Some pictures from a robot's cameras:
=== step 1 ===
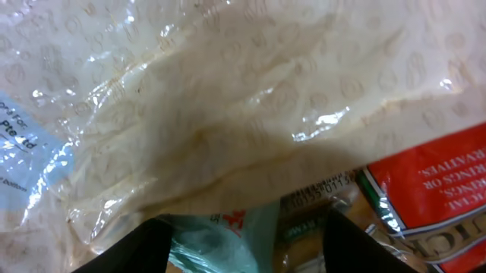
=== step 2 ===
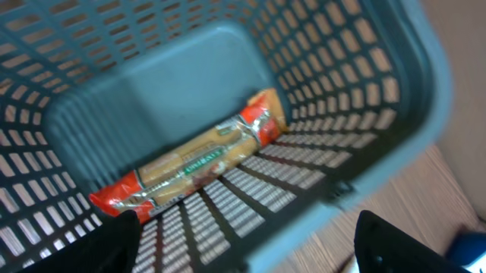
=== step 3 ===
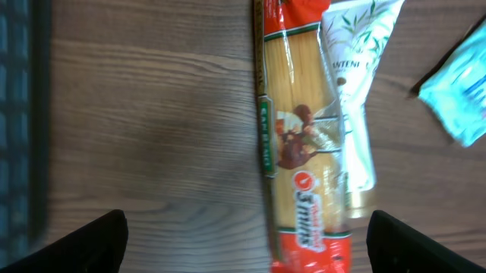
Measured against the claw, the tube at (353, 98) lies right.
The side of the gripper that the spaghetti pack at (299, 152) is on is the right.
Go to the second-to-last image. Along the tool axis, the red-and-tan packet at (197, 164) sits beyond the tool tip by 24.1 cm.
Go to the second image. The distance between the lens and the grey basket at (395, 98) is 26.5 cm.
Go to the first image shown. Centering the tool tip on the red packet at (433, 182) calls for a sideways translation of 6.1 cm to the right.
